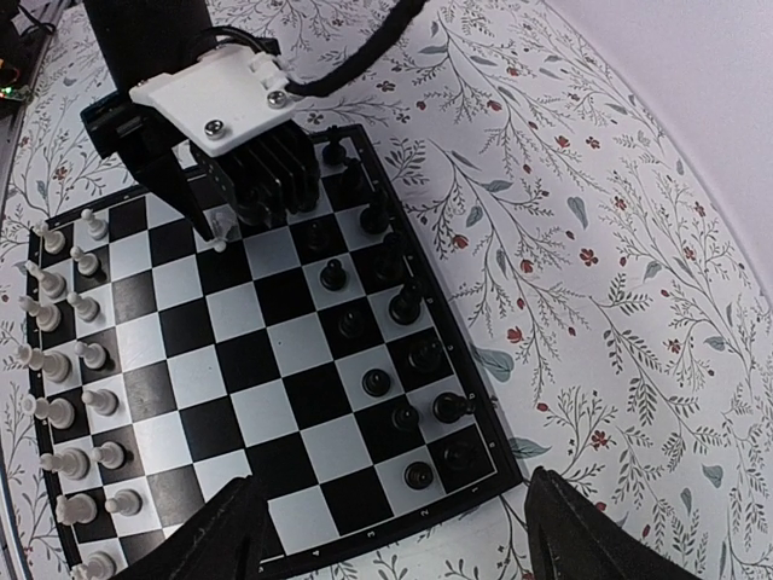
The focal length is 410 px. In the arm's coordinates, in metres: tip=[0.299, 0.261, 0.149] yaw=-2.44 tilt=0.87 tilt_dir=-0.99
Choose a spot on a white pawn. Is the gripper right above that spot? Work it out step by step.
White pawn: pixel (98, 226)
Where the gripper would land: (362, 478)
Error right in the picture ~ -0.188 m
Error up in the picture ~ 0.150 m
Picture right, in the arm's axes = (cos(yaw), sin(yaw)) = (cos(-2.44), sin(-2.44)) = (-0.764, -0.645)
Picture up, in the arm's axes = (-sin(yaw), cos(yaw)) = (0.645, -0.764)
Move = error right * picture right + error up * picture up = -0.188 * (-0.764, -0.645) + 0.150 * (0.645, -0.764) = (0.240, 0.007) m
Target = tip + move = (0.299, 0.261) + (0.240, 0.007) = (0.539, 0.268) m
Length of the move = sqrt(0.240**2 + 0.007**2) = 0.240 m
Lined up (within 0.02 m)? 0.240 >= 0.02, so no
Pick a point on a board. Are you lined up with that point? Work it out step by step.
Board: pixel (232, 369)
Where the gripper would land: (362, 478)
Error right in the picture ~ -0.074 m
Error up in the picture ~ 0.060 m
Picture right, in the arm's axes = (cos(yaw), sin(yaw)) = (cos(-2.44), sin(-2.44)) = (-0.764, -0.645)
Picture up, in the arm's axes = (-sin(yaw), cos(yaw)) = (0.645, -0.764)
Move = error right * picture right + error up * picture up = -0.074 * (-0.764, -0.645) + 0.060 * (0.645, -0.764) = (0.095, 0.002) m
Target = tip + move = (0.299, 0.261) + (0.095, 0.002) = (0.394, 0.263) m
Length of the move = sqrt(0.095**2 + 0.002**2) = 0.095 m
Lined up (within 0.02 m)? 0.095 >= 0.02, so no
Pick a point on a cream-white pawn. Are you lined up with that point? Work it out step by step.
Cream-white pawn: pixel (60, 411)
Where the gripper would land: (362, 478)
Error right in the picture ~ -0.182 m
Error up in the picture ~ 0.022 m
Picture right, in the arm's axes = (cos(yaw), sin(yaw)) = (cos(-2.44), sin(-2.44)) = (-0.764, -0.645)
Picture up, in the arm's axes = (-sin(yaw), cos(yaw)) = (0.645, -0.764)
Move = error right * picture right + error up * picture up = -0.182 * (-0.764, -0.645) + 0.022 * (0.645, -0.764) = (0.153, 0.101) m
Target = tip + move = (0.299, 0.261) + (0.153, 0.101) = (0.452, 0.362) m
Length of the move = sqrt(0.153**2 + 0.101**2) = 0.183 m
Lined up (within 0.02 m)? 0.183 >= 0.02, so no
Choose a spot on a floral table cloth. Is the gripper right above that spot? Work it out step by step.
Floral table cloth: pixel (602, 286)
Where the gripper would land: (362, 478)
Error right in the picture ~ 0.187 m
Error up in the picture ~ 0.126 m
Picture right, in the arm's axes = (cos(yaw), sin(yaw)) = (cos(-2.44), sin(-2.44)) = (-0.764, -0.645)
Picture up, in the arm's axes = (-sin(yaw), cos(yaw)) = (0.645, -0.764)
Move = error right * picture right + error up * picture up = 0.187 * (-0.764, -0.645) + 0.126 * (0.645, -0.764) = (-0.062, -0.217) m
Target = tip + move = (0.299, 0.261) + (-0.062, -0.217) = (0.237, 0.044) m
Length of the move = sqrt((-0.062)**2 + (-0.217)**2) = 0.226 m
Lined up (within 0.02 m)? 0.226 >= 0.02, so no
